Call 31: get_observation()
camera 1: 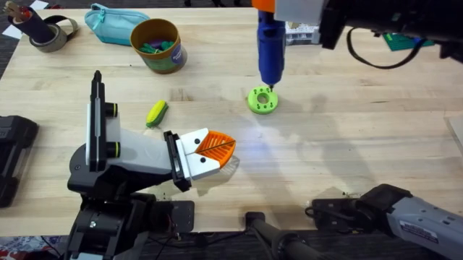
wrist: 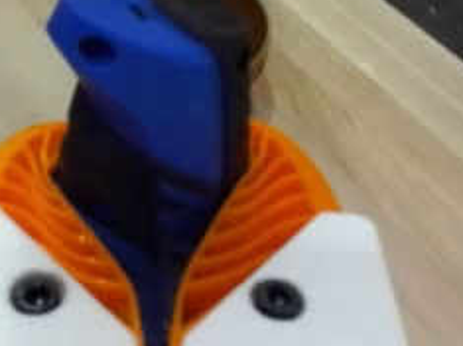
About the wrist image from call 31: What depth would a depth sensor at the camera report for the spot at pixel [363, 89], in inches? 27.5
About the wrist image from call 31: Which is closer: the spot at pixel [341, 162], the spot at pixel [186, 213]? spot at pixel [186, 213]
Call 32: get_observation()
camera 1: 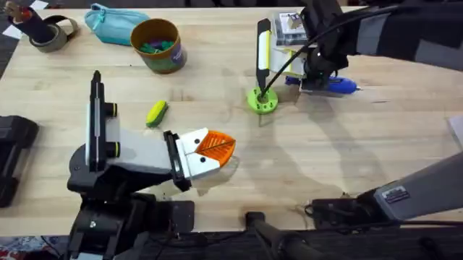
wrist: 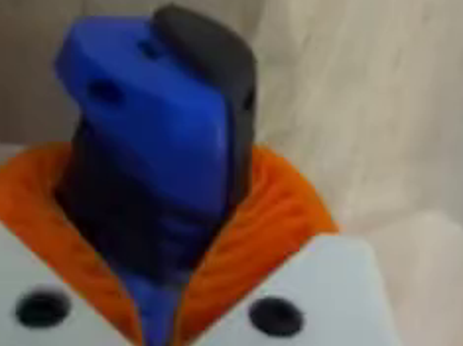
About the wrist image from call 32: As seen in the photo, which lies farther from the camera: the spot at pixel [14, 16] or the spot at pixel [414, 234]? spot at pixel [414, 234]
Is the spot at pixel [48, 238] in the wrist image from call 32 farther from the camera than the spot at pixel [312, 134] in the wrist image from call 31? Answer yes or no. no
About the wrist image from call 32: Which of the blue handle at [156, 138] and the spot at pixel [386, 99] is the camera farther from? spot at pixel [386, 99]
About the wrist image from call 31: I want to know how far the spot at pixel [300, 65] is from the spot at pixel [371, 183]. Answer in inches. 5.6
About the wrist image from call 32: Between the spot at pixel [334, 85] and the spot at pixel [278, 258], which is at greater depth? spot at pixel [334, 85]
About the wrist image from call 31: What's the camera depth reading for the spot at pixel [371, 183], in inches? 25.4
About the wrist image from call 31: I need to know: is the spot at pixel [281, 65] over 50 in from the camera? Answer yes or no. no
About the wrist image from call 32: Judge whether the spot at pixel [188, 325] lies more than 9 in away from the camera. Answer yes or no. no
